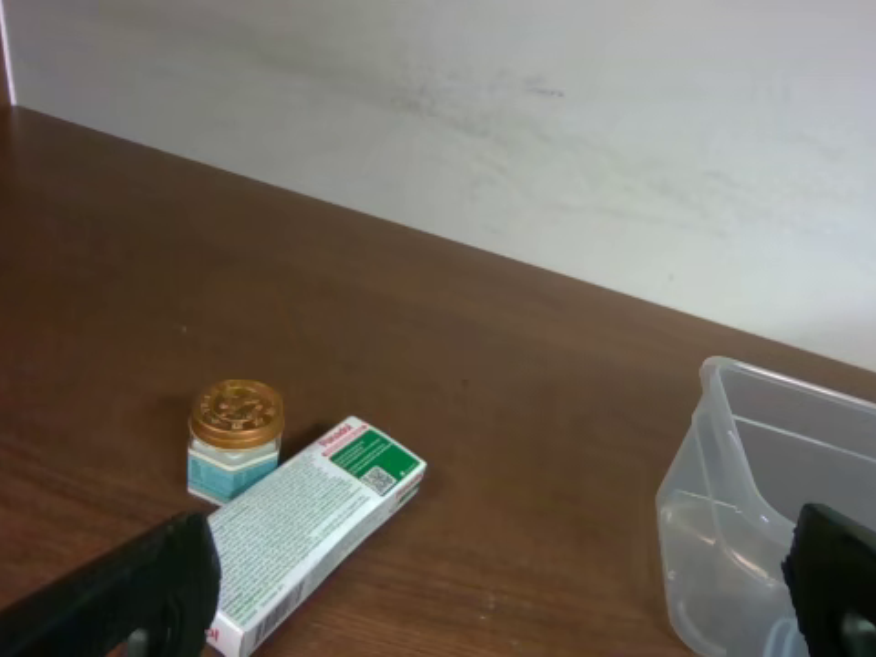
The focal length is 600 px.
<question>If you ran np.fliplr on the photo, which side would the box at 291,528 appear on, left or right?</question>
<answer>right</answer>
<question>Suppose someone nudged the gold lid closer to the gripper. In the camera's view, would it shift left or right?</question>
<answer>right</answer>
